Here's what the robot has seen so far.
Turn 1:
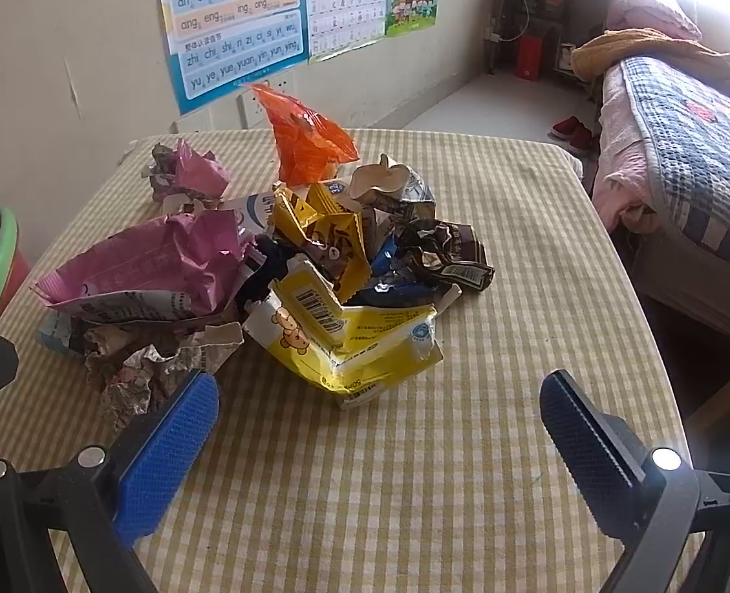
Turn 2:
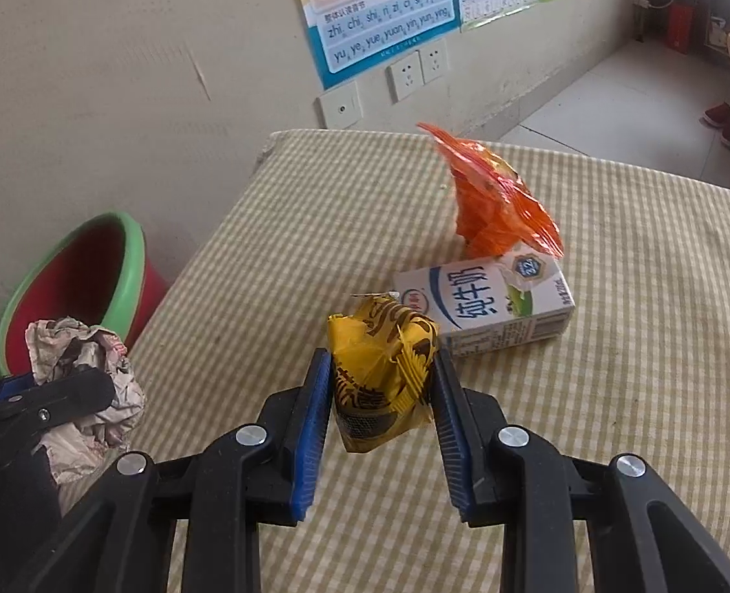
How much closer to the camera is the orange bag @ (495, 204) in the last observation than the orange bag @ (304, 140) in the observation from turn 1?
4.5 centimeters.
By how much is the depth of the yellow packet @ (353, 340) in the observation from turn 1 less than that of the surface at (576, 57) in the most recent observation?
92.2 centimeters.
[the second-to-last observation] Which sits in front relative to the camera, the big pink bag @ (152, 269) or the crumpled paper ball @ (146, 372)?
The crumpled paper ball.
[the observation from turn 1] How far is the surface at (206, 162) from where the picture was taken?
27.1 centimeters.
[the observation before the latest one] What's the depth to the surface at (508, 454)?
18.9 centimeters.
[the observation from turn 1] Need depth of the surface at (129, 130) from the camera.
56.9 centimeters.
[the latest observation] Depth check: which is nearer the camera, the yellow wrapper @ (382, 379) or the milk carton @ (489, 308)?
The yellow wrapper.
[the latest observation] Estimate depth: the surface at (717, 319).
21.4 centimeters.
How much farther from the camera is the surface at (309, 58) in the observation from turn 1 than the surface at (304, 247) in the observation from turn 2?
52.0 centimeters.
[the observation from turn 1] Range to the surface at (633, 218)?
33.5 centimeters.
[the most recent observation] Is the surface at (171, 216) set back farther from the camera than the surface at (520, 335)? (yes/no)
Yes.
